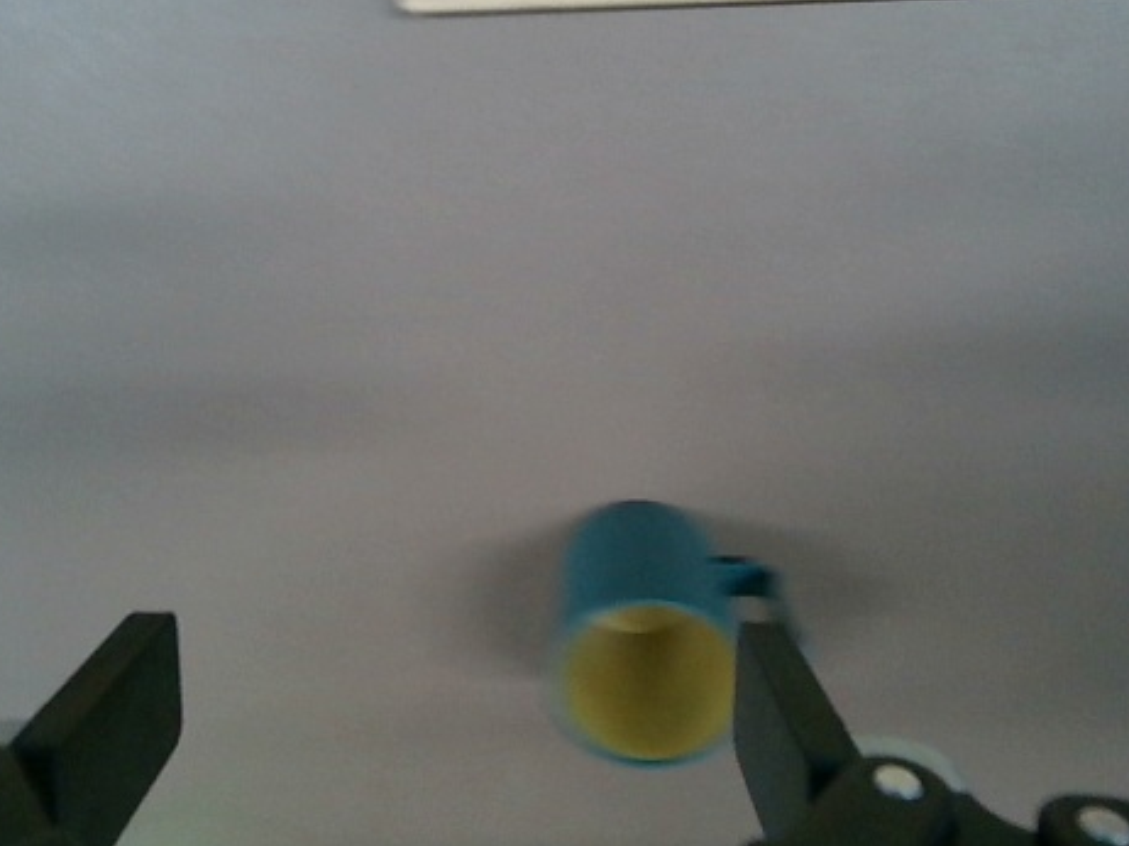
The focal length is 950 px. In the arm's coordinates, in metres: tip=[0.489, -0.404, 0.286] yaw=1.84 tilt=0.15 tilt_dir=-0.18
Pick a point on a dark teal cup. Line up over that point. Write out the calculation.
Dark teal cup: at (646, 627)
Where the gripper would land: (537, 307)
Gap right in the image ≈ 0.053 m
Gap up in the image ≈ -0.165 m
Image right, in the arm's axes = (cos(yaw), sin(yaw)) = (cos(1.84), sin(1.84)) = (-0.266, 0.964)
Image up, in the arm's axes = (-sin(yaw), cos(yaw)) = (-0.964, -0.266)
Move = gap right × image right + gap up × image up = 0.053 × (-0.266, 0.964) + (-0.165) × (-0.964, -0.266) = (0.145, 0.095) m
New position = tip + move = (0.489, -0.404) + (0.145, 0.095) = (0.634, -0.309) m
Length of the move = √(0.145² + 0.095²) = 0.173 m
Lined up before moving (within 0.02 m)? 0.173 ≥ 0.02, so no
